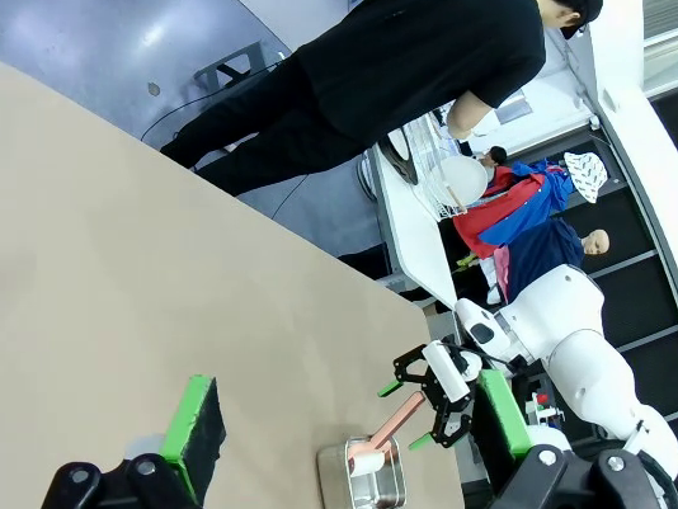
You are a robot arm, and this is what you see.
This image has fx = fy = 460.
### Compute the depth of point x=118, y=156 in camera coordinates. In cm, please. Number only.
48

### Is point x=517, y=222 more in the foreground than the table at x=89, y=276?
No.

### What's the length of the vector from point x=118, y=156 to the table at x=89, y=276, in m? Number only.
0.16

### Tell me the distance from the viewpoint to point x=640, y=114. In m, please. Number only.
3.69

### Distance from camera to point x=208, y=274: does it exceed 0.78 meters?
No.

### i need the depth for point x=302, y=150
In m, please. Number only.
1.19

